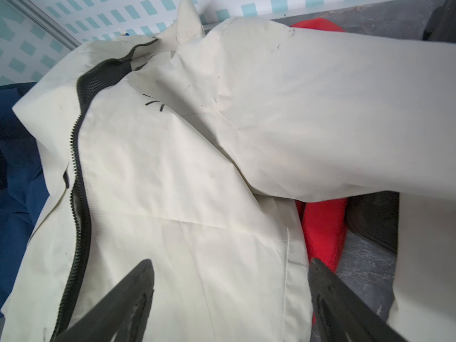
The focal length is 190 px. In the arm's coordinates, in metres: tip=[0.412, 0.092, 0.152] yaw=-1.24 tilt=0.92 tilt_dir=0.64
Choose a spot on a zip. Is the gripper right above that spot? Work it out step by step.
Zip: pixel (94, 81)
Going straight down, the gripper lands at: (269, 265)
Error right in the image ≈ -0.214 m
Error up in the image ≈ 0.211 m
Image right, in the arm's axes = (cos(yaw), sin(yaw)) = (cos(-1.24), sin(-1.24)) = (0.325, -0.946)
Image up, in the arm's axes = (-sin(yaw), cos(yaw)) = (0.946, 0.325)
Move = error right * image right + error up * image up = -0.214 * (0.325, -0.946) + 0.211 * (0.946, 0.325) = (0.130, 0.271) m
Target = tip + move = (0.412, 0.092) + (0.130, 0.271) = (0.542, 0.363) m
Length of the move = sqrt(0.130^2 + 0.271^2) = 0.301 m
Lined up (within 0.02 m)? 0.301 >= 0.02, so no
